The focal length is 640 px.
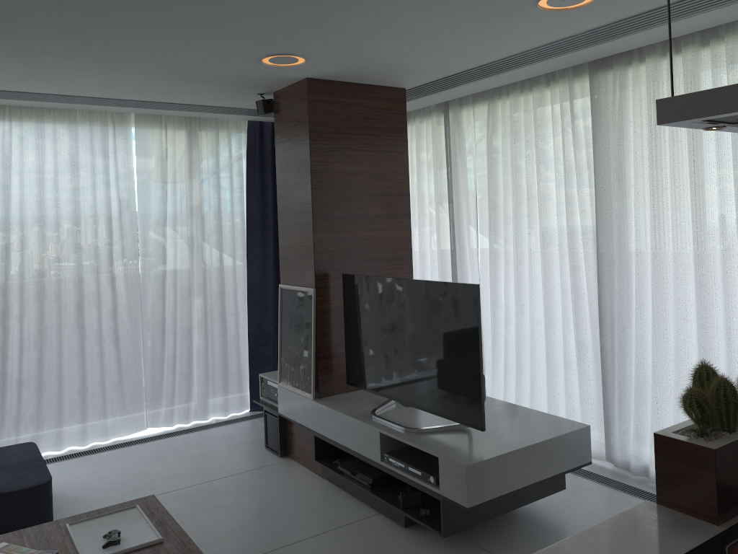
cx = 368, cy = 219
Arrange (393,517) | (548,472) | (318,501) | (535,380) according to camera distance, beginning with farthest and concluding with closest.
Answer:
(535,380), (318,501), (393,517), (548,472)

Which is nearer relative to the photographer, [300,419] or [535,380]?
[300,419]

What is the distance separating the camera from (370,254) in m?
4.30

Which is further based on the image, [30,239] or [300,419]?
[30,239]

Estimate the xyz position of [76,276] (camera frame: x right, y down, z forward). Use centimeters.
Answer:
(-220, 43, 480)

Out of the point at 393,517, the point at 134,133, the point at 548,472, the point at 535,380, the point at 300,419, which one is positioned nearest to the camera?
the point at 548,472

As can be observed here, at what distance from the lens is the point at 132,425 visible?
5.02 meters

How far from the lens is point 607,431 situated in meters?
4.01

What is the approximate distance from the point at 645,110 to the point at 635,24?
73 centimetres

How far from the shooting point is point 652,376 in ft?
12.2

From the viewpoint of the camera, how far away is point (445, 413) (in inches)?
128

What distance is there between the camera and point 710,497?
1.70 metres

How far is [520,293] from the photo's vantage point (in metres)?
4.60

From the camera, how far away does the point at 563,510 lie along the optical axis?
347 cm

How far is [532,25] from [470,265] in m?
2.29

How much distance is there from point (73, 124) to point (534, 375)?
3.88 meters

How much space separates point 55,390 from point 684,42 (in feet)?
15.8

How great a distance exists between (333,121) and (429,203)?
1547 millimetres

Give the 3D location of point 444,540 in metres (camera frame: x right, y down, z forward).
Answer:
(0.38, 1.61, 3.19)

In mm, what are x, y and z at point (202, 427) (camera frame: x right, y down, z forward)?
(-1360, 1696, 5213)

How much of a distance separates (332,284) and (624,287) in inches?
71.1

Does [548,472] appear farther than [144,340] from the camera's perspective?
No

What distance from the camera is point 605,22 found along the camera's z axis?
3.15 metres
